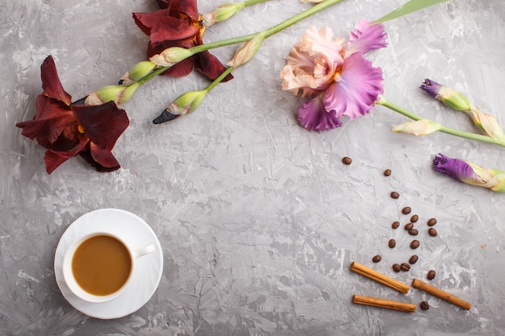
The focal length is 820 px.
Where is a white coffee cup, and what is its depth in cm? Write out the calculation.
Pixel: (102, 259)
Opposite edges: (64, 279), (152, 244)
Span in the image = √((152 − 64)² + (279 − 244)²) = 95 px
True span ≈ 12.0 cm
Depth = focal length × true span / span in the image = 820 × 12.0 / 95 = 103.6 cm
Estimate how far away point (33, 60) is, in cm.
108.5
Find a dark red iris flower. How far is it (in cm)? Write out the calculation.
Pixel: (73, 126)
Opposite edges: (36, 98), (119, 165)
Span in the image = √((119 − 36)² + (165 − 98)²) = 107 px
True span ≈ 13.4 cm
Depth = focal length × true span / span in the image = 820 × 13.4 / 107 = 102.7 cm
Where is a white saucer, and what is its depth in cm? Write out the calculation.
Pixel: (143, 267)
Opposite edges: (104, 209), (125, 315)
Span in the image = √((125 − 104)² + (315 − 209)²) = 108 px
True span ≈ 14.1 cm
Depth = focal length × true span / span in the image = 820 × 14.1 / 108 = 107.1 cm
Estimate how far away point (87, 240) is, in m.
1.036
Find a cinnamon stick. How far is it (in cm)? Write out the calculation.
Pixel: (384, 303)
Opposite edges: (352, 298), (415, 309)
Span in the image = √((415 − 352)² + (309 − 298)²) = 64 px
True span ≈ 8.4 cm
Depth = focal length × true span / span in the image = 820 × 8.4 / 64 = 107.6 cm
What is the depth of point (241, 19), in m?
1.101
